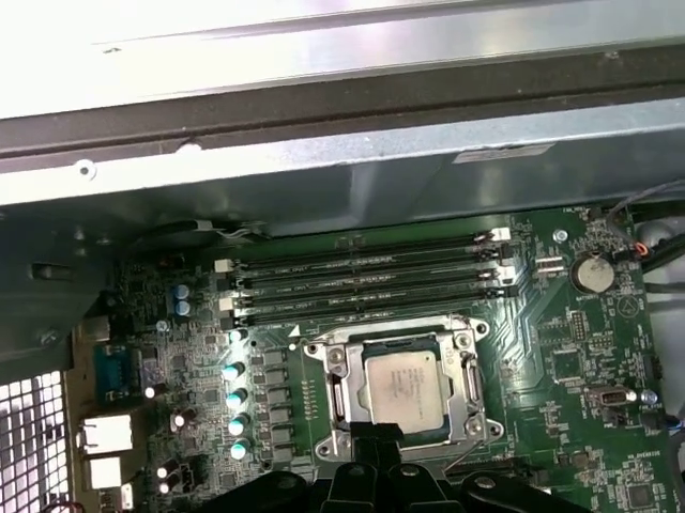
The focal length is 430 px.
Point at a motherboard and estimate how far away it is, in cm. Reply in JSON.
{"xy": [490, 333], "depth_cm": 23.5}
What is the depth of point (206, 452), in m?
0.23
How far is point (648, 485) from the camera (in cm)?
22.9
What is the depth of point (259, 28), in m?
0.27
